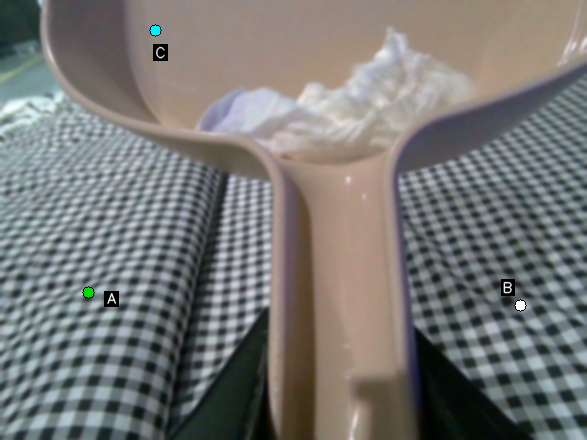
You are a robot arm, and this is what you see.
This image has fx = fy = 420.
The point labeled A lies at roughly 44 cm from the camera.
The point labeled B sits 40 cm from the camera.
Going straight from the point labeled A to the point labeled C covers 33 cm.
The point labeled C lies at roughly 20 cm from the camera.
